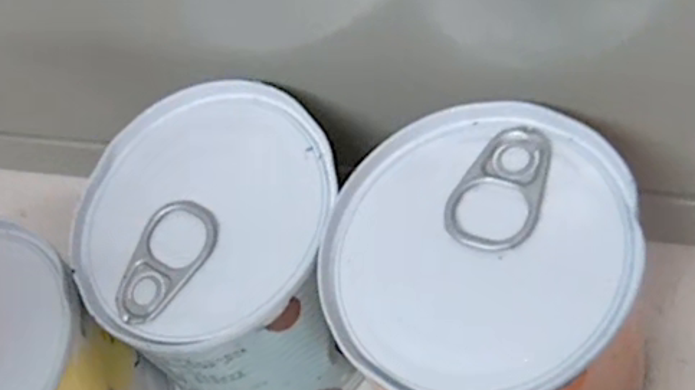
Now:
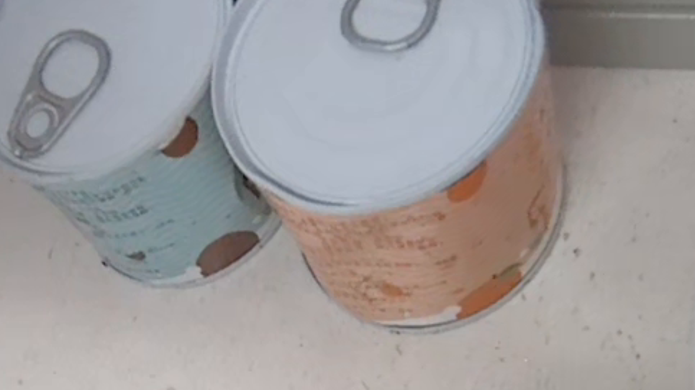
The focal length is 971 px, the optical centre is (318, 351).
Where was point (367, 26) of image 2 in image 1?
[471, 223]
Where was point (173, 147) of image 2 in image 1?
[276, 323]
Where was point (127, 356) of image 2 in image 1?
out of view
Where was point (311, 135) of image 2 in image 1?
[415, 328]
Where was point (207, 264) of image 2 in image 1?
out of view
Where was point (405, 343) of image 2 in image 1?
out of view
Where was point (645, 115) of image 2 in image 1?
out of view
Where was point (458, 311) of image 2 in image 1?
out of view
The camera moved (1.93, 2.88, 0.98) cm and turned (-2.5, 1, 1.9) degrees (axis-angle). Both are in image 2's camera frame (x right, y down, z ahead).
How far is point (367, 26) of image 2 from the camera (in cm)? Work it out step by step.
Same point in image 1: (471, 223)
Lens distortion: small, but non-square pixels can throw off triangulation
Depth by eye ≈ 21.6 cm
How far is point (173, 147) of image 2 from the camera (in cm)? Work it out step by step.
Same point in image 1: (276, 323)
Lens distortion: small, but non-square pixels can throw off triangulation
Depth by eye ≈ 22.9 cm
